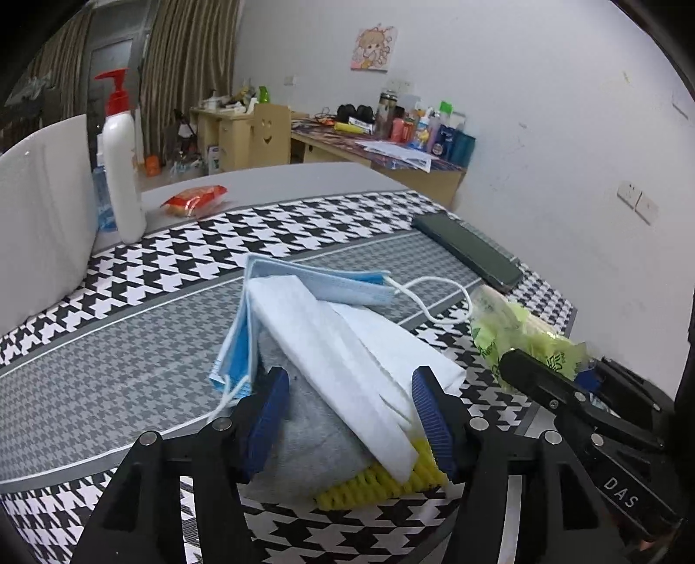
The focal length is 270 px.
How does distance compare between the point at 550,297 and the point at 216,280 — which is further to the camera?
the point at 550,297

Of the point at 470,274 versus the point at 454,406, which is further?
the point at 470,274

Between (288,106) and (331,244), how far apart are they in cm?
81.7

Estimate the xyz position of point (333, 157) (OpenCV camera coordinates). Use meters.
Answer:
(-0.050, -0.446, 0.740)

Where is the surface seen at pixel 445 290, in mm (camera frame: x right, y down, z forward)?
(95, -12, 255)

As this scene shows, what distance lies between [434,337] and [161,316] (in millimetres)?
213

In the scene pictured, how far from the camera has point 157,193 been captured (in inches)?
12.13

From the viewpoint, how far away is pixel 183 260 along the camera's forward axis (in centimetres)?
21.4

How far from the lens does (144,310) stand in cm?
16.5

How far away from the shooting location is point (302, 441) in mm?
107

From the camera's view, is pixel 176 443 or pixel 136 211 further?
pixel 136 211

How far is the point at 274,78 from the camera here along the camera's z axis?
5.440 feet

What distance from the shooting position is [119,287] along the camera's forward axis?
0.173 m

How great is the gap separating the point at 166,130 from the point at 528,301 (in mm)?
3415

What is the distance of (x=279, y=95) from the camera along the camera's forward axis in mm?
1705

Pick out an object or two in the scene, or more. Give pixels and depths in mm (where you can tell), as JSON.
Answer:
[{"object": "houndstooth tabletop", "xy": [130, 347], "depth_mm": 140}, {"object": "blue face mask", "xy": [304, 282]}, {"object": "grey cloth", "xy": [313, 438], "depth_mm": 108}, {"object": "white pump bottle", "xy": [122, 161]}, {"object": "red snack packet", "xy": [196, 200], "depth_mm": 259}, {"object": "white tissue", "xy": [348, 347], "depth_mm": 125}]

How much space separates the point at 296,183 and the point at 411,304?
0.285m

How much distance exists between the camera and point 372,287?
183 millimetres
